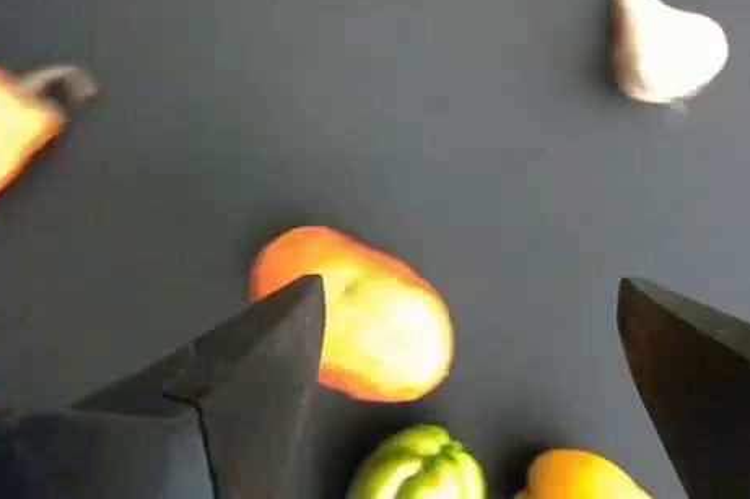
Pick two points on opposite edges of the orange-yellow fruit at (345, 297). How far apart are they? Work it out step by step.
True size ≈ 8.7 cm
Endpoints: (290, 231), (427, 394)
Size in the image = √((427 − 290)² + (394 − 231)²) = 213 px
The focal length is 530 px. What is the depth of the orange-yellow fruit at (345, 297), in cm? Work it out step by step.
Distance from the camera = focal length × true size ÷ size in the image = 530 × 8.7 ÷ 213 = 21.6 cm
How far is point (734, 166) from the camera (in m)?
0.32
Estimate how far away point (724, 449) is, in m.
0.07
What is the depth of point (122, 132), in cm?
21.8
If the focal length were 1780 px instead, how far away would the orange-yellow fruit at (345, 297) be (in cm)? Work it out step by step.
Distance from the camera = focal length × true size ÷ size in the image = 1780 × 8.7 ÷ 213 = 72.7 cm
